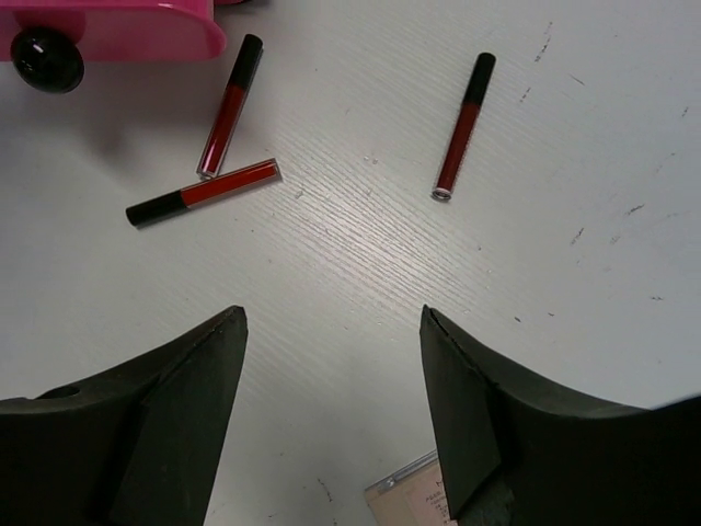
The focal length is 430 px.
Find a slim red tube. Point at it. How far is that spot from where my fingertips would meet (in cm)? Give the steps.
Where the fingertips would meet: at (332, 317), depth ~ 14.9 cm
Slim red tube: at (252, 48), depth ~ 29.5 cm
Ahead = object depth - fingertip depth = 29.5 - 14.9 = 14.6 cm
Right of the fingertips ~ -6.2 cm
Down from the fingertips ~ -16.9 cm
Total distance = sqrt(ahead**2 + right**2 + down**2) = sqrt(14.6**2 + (-6.2)**2 + (-16.9)**2) = 23.2 cm
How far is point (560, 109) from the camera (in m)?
0.294
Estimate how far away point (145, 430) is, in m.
0.077
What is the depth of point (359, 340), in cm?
27.6
